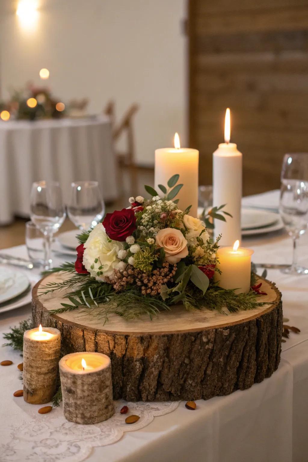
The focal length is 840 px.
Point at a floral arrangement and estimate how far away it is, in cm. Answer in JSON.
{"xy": [148, 261], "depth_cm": 131.2}
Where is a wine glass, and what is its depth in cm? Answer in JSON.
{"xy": [46, 213], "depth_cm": 176.0}
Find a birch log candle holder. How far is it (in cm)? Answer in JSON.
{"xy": [40, 364], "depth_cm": 126.5}
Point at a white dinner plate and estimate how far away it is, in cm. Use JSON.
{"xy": [264, 229], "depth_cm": 199.3}
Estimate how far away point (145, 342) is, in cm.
126.6
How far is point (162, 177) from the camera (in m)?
1.540
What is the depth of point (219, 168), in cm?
167.2
